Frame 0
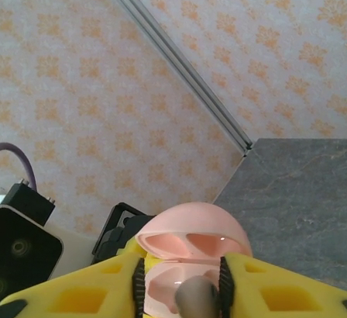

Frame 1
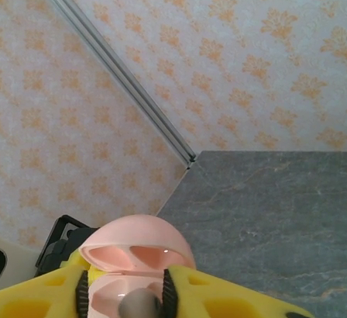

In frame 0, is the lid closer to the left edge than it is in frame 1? no
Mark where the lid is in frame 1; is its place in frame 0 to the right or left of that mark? right
